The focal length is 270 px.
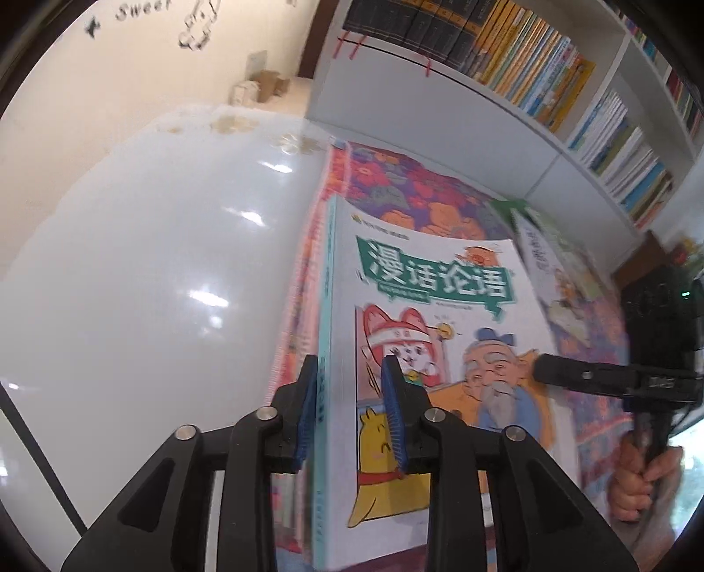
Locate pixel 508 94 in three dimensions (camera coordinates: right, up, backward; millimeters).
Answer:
(312, 390, -354)

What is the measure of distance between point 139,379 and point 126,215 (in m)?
0.17

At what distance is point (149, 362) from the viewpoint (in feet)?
0.47

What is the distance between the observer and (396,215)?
28.8cm

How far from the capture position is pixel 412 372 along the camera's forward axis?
0.442ft

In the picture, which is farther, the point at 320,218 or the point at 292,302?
the point at 320,218

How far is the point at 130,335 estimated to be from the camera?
14.6cm

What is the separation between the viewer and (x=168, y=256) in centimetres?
19.2

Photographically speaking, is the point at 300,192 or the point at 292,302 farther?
the point at 300,192

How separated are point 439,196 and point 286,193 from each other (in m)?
0.21

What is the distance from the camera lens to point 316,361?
110mm

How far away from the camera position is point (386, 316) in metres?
0.15

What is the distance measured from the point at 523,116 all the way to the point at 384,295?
1.619 feet

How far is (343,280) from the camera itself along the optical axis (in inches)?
5.72

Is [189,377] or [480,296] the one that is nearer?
[189,377]

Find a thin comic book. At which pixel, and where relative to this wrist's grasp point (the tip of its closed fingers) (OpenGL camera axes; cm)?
[440, 273], offset (6.5, 4.9, -5.4)

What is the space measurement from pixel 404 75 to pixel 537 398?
0.48 meters

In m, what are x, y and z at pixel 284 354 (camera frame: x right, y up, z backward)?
(-0.044, -0.041, -0.178)
